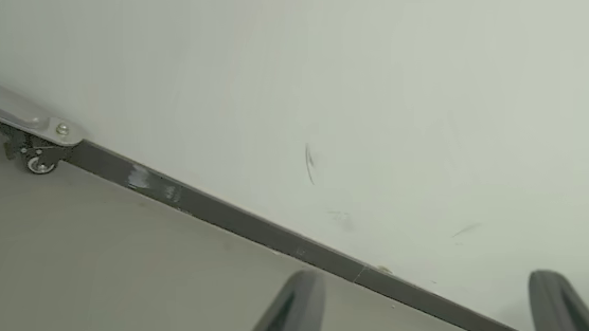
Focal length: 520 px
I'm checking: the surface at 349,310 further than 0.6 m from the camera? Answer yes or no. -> Yes.
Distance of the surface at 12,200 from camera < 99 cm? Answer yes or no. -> Yes.
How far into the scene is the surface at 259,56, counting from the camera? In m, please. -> 0.756 m.
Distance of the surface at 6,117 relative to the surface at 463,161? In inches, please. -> 24.5 in.
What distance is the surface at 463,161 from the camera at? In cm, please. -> 76.0 cm.
